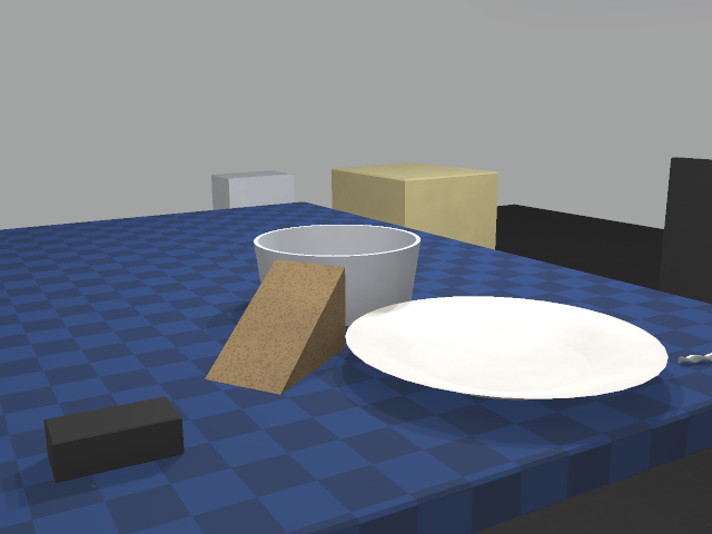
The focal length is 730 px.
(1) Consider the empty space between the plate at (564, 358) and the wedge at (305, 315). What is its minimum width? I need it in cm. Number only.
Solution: 0.5
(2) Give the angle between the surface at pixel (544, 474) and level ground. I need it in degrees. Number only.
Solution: 90
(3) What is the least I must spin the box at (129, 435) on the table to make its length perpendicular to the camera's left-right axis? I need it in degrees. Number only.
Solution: 61
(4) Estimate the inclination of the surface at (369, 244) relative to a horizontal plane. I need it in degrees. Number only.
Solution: 82
